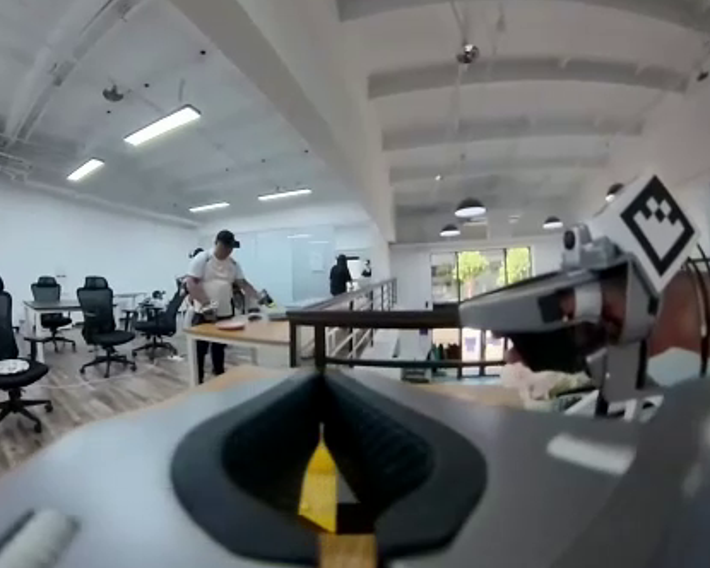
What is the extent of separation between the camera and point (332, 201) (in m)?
5.740

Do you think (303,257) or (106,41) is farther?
(303,257)

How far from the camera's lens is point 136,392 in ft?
6.571

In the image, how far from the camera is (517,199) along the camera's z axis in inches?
239.46

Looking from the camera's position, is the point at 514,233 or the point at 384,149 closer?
the point at 384,149

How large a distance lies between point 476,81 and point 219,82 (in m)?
3.438

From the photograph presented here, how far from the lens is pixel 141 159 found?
12.604 ft

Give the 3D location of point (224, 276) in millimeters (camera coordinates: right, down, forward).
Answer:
(-1252, -48, 2307)

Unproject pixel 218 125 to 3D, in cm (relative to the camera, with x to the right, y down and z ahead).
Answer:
(-221.2, -257.7, 334.8)

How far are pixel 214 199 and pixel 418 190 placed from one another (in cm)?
526.4

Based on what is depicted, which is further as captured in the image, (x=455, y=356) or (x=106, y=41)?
(x=455, y=356)

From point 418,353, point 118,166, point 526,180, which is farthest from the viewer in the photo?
point 418,353

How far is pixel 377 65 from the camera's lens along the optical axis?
262.4 centimetres

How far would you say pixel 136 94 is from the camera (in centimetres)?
207.0

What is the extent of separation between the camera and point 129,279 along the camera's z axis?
4536mm

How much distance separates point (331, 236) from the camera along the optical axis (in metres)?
5.735

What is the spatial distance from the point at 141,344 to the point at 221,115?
3.905 metres

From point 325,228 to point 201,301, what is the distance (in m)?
3.933

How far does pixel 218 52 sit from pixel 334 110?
1872mm

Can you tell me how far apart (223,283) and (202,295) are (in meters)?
0.229

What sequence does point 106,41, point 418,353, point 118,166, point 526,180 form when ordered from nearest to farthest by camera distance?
point 106,41, point 118,166, point 526,180, point 418,353

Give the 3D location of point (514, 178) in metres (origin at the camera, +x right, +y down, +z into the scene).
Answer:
(4.195, -2.551, 5.934)

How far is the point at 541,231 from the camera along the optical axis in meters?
5.986
